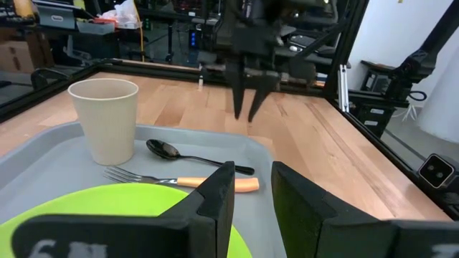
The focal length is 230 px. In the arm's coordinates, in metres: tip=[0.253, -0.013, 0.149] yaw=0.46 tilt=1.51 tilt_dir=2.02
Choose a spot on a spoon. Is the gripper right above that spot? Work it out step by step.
Spoon: at (166, 150)
Going straight down, the gripper lands: below the image
Offset right in the image ≈ -0.095 m
Offset up in the image ≈ 0.223 m
Image right, in the arm's axes = (cos(yaw), sin(yaw)) = (cos(0.46), sin(0.46)) = (0.896, 0.444)
Image up, in the arm's axes = (-sin(yaw), cos(yaw)) = (-0.444, 0.896)
Move = offset right · image right + offset up · image up = -0.095 · (0.896, 0.444) + 0.223 · (-0.444, 0.896) = (-0.184, 0.158) m
New position = tip + move = (0.253, -0.013) + (-0.184, 0.158) = (0.069, 0.145) m
Distance to move = √((-0.184)² + 0.158²) = 0.243 m
Lined up (within 0.02 m)? 0.243 ≥ 0.02, so no
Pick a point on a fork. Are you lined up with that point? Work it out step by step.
Fork: at (179, 180)
Going straight down, the gripper lands: below the image
Offset right in the image ≈ -0.063 m
Offset up in the image ≈ 0.172 m
Image right, in the arm's axes = (cos(yaw), sin(yaw)) = (cos(0.46), sin(0.46)) = (0.896, 0.444)
Image up, in the arm's axes = (-sin(yaw), cos(yaw)) = (-0.444, 0.896)
Move = offset right · image right + offset up · image up = -0.063 · (0.896, 0.444) + 0.172 · (-0.444, 0.896) = (-0.133, 0.126) m
New position = tip + move = (0.253, -0.013) + (-0.133, 0.126) = (0.120, 0.113) m
Distance to move = √((-0.133)² + 0.126²) = 0.183 m
Lined up (within 0.02 m)? 0.183 ≥ 0.02, so no
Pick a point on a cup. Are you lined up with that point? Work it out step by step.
Cup: at (105, 119)
Going straight down, the gripper lands: below the image
Offset right in the image ≈ -0.157 m
Offset up in the image ≈ 0.169 m
Image right, in the arm's axes = (cos(yaw), sin(yaw)) = (cos(0.46), sin(0.46)) = (0.896, 0.444)
Image up, in the arm's axes = (-sin(yaw), cos(yaw)) = (-0.444, 0.896)
Move = offset right · image right + offset up · image up = -0.157 · (0.896, 0.444) + 0.169 · (-0.444, 0.896) = (-0.216, 0.082) m
New position = tip + move = (0.253, -0.013) + (-0.216, 0.082) = (0.037, 0.069) m
Distance to move = √((-0.216)² + 0.082²) = 0.231 m
Lined up (within 0.02 m)? 0.231 ≥ 0.02, so no
